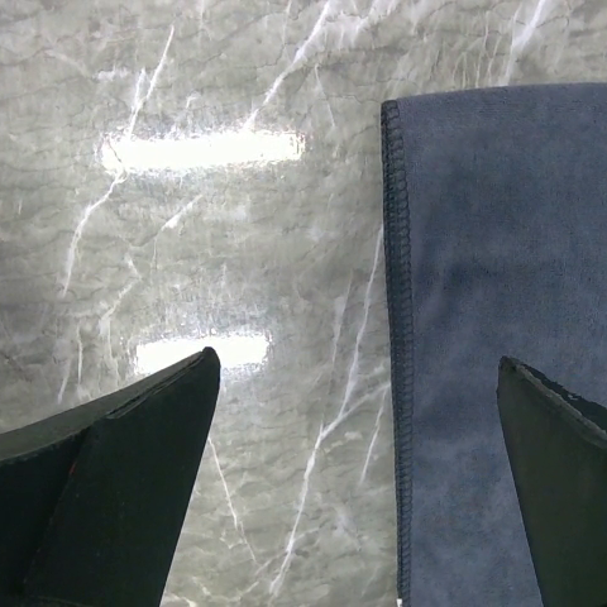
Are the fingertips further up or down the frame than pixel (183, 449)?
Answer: Up
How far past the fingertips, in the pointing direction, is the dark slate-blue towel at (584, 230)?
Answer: 115 mm
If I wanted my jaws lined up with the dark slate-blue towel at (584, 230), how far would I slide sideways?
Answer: Right 113 mm
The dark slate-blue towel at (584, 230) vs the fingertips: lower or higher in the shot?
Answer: Higher
